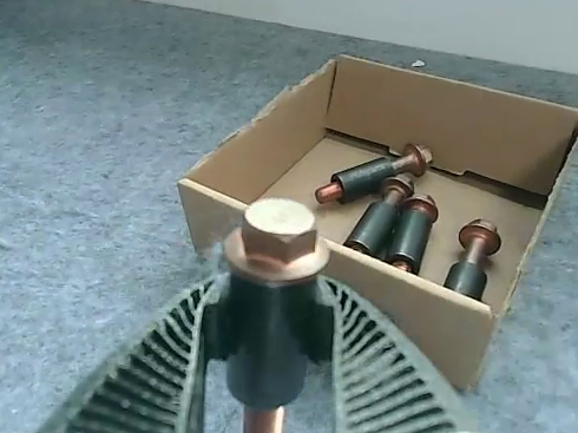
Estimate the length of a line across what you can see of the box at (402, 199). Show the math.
Physical span: about 16.4 cm
Endpoints: (238, 129), (528, 253)
Apparent span = sqrt((528 - 238)^2 + (253 - 129)^2) = 315 px
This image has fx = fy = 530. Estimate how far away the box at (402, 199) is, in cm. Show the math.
Distance = focal length * physical span / apparent span = 530 * 16.4 / 315 = 27.6 cm
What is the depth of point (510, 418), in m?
0.209
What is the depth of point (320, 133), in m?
0.358
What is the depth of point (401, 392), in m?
0.088
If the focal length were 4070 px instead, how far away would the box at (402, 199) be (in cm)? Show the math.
Distance = focal length * physical span / apparent span = 4070 * 16.4 / 315 = 211.9 cm
